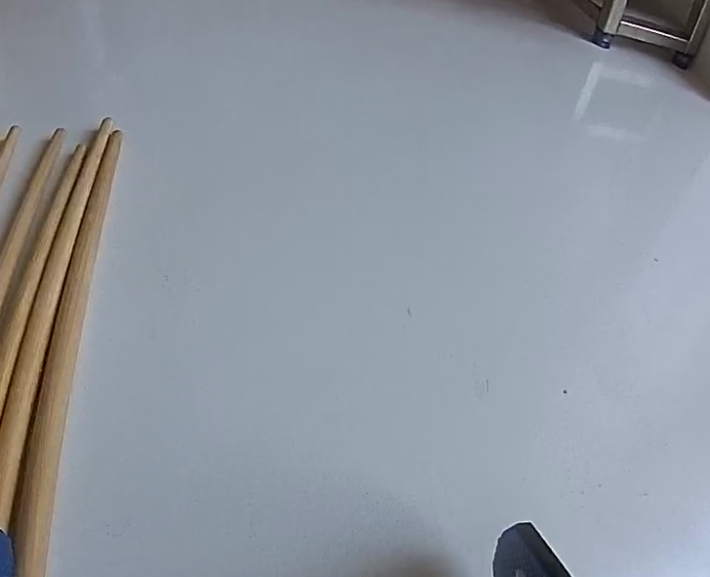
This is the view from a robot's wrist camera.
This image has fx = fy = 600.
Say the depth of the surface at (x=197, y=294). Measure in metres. 0.156
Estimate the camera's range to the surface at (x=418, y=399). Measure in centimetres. 14.6
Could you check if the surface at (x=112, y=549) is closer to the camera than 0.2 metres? Yes.
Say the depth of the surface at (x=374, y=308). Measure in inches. 6.4
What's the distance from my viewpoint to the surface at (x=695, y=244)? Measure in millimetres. 214
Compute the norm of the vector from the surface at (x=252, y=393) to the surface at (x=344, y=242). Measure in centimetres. 5.8
